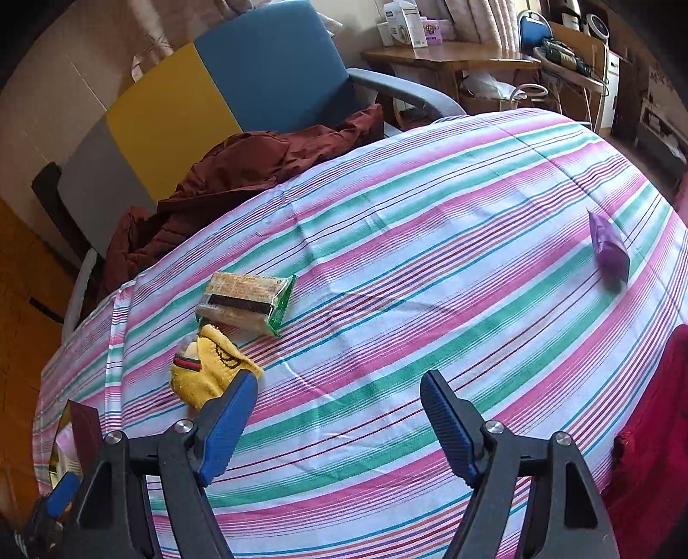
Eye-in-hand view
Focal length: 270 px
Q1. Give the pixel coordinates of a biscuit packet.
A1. (245, 303)

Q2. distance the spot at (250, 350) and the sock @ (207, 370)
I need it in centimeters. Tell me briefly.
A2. From the spot at (250, 350) to the sock @ (207, 370) it is 4.9 centimeters.

